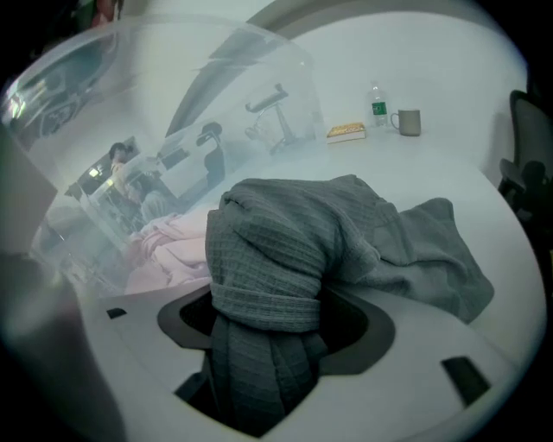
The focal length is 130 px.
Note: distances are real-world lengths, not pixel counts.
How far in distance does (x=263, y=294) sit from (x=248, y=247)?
0.093ft

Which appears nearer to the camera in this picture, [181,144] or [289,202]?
[289,202]

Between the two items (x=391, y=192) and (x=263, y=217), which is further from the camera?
(x=391, y=192)

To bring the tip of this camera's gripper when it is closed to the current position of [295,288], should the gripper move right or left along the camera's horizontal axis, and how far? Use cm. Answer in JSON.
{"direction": "right", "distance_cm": 2.0}

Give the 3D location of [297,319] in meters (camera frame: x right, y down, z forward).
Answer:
(0.015, 0.060, 0.064)

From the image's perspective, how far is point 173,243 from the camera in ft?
0.674

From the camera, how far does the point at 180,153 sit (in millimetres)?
384

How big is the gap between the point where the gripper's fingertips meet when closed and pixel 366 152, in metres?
0.416

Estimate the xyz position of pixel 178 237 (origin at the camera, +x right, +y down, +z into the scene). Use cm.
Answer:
(-18.2, 4.1, 21.8)

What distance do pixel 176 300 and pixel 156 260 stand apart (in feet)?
0.659

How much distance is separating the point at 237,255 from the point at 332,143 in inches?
22.50

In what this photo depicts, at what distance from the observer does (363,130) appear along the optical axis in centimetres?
38.6

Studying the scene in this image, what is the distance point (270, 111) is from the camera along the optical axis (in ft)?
1.545

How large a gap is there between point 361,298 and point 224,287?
0.080 m

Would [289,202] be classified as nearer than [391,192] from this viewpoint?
Yes

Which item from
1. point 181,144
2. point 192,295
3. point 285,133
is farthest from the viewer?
point 285,133

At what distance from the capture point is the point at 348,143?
40.2cm

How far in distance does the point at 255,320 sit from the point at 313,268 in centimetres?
4.5

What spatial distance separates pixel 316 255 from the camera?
2.98 inches

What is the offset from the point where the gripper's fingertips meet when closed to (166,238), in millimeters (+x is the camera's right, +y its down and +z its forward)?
(-205, -9, 109)

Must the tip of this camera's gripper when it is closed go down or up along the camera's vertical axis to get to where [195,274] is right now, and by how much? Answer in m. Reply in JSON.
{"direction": "down", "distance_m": 0.032}

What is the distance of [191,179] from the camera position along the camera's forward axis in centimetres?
43.9

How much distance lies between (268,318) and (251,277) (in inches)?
0.97

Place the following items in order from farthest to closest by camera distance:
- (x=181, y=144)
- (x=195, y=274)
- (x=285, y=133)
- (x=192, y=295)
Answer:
1. (x=285, y=133)
2. (x=181, y=144)
3. (x=195, y=274)
4. (x=192, y=295)

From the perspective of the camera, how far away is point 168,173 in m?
0.373

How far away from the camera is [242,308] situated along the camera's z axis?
6.3 cm

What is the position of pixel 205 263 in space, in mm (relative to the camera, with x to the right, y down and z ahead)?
(-103, 72, 180)
